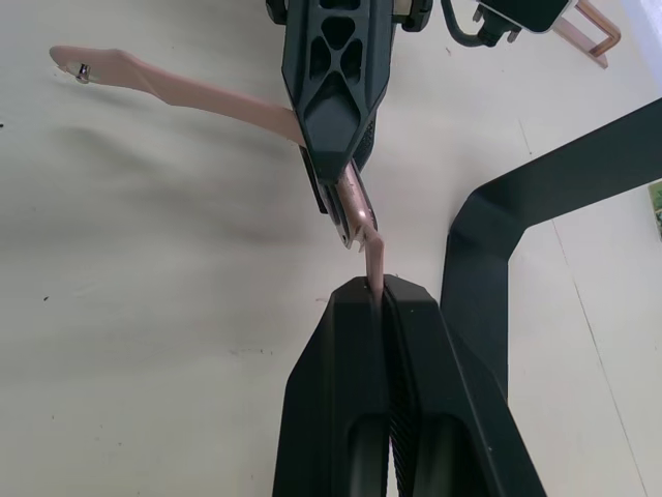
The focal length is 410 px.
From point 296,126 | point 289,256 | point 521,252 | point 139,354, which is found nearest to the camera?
point 296,126

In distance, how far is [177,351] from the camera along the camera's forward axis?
14.7 cm

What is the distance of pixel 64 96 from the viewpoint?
15.4 centimetres

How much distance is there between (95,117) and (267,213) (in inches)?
3.04

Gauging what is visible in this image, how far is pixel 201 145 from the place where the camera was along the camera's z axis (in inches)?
6.96

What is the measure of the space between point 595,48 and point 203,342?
1.729 feet

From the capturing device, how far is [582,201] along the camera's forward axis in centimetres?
21.3

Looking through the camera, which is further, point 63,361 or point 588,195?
point 588,195

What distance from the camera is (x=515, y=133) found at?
1.046 feet

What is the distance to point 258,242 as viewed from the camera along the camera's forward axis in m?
0.177

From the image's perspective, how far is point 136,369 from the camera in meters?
0.139

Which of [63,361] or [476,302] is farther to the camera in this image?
[476,302]

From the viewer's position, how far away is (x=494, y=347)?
0.226 meters

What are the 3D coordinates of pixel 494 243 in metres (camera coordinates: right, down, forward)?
(0.096, -0.005, 0.242)

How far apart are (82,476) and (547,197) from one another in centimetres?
23.6

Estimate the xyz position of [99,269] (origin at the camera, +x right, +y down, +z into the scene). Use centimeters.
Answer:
(-8.2, 0.6, 14.2)

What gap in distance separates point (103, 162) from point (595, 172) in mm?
218

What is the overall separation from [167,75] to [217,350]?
9.6cm

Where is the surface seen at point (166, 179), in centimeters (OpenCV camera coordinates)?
(-6.7, -2.9, 16.4)

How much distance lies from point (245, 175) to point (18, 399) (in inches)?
4.48

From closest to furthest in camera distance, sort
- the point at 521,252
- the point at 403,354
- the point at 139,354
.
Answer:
the point at 403,354 → the point at 139,354 → the point at 521,252

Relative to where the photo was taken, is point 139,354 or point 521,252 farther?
point 521,252

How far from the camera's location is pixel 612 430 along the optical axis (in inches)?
10.71
